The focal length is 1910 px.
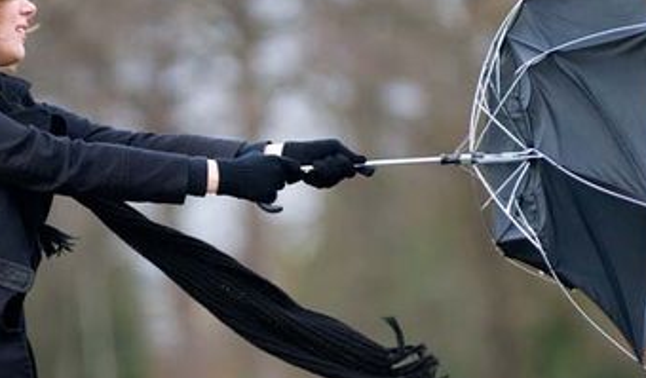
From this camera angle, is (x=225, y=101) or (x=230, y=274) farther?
(x=225, y=101)

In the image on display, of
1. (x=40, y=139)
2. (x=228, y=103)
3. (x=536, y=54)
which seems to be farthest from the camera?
(x=228, y=103)

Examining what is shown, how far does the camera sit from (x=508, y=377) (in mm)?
29158

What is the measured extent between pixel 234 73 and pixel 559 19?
96.0 ft

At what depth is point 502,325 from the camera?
29404 mm

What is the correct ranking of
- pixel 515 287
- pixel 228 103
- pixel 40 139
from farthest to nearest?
pixel 228 103 > pixel 515 287 > pixel 40 139

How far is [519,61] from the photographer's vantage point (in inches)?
203

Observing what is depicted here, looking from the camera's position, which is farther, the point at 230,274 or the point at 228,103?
the point at 228,103

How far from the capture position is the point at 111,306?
47.7 m

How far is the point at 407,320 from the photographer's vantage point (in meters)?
35.7

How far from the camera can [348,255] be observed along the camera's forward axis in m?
36.1

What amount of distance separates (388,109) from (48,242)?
27334 mm

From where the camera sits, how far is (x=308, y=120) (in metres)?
35.1

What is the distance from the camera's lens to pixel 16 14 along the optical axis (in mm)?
4317

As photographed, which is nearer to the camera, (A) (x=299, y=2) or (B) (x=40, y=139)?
(B) (x=40, y=139)

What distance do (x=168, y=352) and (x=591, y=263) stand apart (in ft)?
138

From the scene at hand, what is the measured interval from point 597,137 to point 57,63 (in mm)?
27860

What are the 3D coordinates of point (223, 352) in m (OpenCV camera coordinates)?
(-2.33, 3.81, 44.51)

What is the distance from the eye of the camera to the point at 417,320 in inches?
1379

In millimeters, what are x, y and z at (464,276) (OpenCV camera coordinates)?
(2446, 1512, 33207)

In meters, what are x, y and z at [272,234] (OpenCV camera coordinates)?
(-1.05, 0.95, 39.68)

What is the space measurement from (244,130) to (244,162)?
29488 mm

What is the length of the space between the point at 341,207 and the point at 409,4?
8673mm
